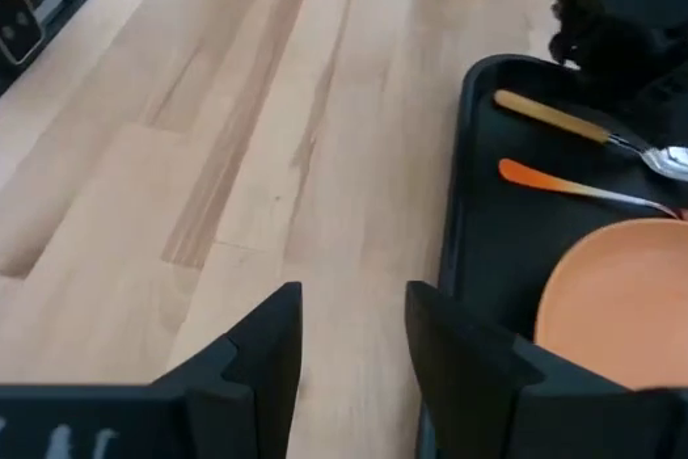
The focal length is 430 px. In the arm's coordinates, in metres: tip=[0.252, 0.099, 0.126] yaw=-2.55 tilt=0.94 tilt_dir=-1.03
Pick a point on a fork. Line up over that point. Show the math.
Fork: pixel (514, 171)
Going straight down, the gripper lands at: (314, 402)
Gap right in the picture ≈ 0.153 m
Gap up in the picture ≈ 0.169 m
Picture right, in the arm's axes = (cos(yaw), sin(yaw)) = (cos(-2.55), sin(-2.55)) = (-0.830, -0.558)
Picture up, in the arm's axes = (-sin(yaw), cos(yaw)) = (0.558, -0.830)
Move = gap right × picture right + gap up × picture up = 0.153 × (-0.830, -0.558) + 0.169 × (0.558, -0.830) = (-0.033, -0.226) m
Goal = tip + move = (0.252, 0.099) + (-0.033, -0.226) = (0.219, -0.127) m
Distance to move = √((-0.033)² + (-0.226)²) = 0.228 m
Lined up before the move (within 0.02 m)? 0.228 ≥ 0.02, so no
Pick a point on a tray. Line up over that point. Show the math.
Tray: pixel (514, 224)
Going straight down, the gripper lands at: (314, 402)
Gap right in the picture ≈ 0.141 m
Gap up in the picture ≈ 0.121 m
Picture right, in the arm's axes = (cos(yaw), sin(yaw)) = (cos(-2.55), sin(-2.55)) = (-0.830, -0.558)
Picture up, in the arm's axes = (-sin(yaw), cos(yaw)) = (0.558, -0.830)
Move = gap right × picture right + gap up × picture up = 0.141 × (-0.830, -0.558) + 0.121 × (0.558, -0.830) = (-0.050, -0.179) m
Goal = tip + move = (0.252, 0.099) + (-0.050, -0.179) = (0.202, -0.080) m
Distance to move = √((-0.050)² + (-0.179)²) = 0.186 m
Lined up before the move (within 0.02 m)? 0.186 ≥ 0.02, so no
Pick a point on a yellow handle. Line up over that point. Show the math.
Yellow handle: pixel (511, 100)
Going straight down, the gripper lands at: (314, 402)
Gap right in the picture ≈ 0.168 m
Gap up in the picture ≈ 0.243 m
Picture right, in the arm's axes = (cos(yaw), sin(yaw)) = (cos(-2.55), sin(-2.55)) = (-0.830, -0.558)
Picture up, in the arm's axes = (-sin(yaw), cos(yaw)) = (0.558, -0.830)
Move = gap right × picture right + gap up × picture up = 0.168 × (-0.830, -0.558) + 0.243 × (0.558, -0.830) = (-0.004, -0.295) m
Goal = tip + move = (0.252, 0.099) + (-0.004, -0.295) = (0.248, -0.196) m
Distance to move = √((-0.004)² + (-0.295)²) = 0.295 m
Lined up before the move (within 0.02 m)? 0.295 ≥ 0.02, so no
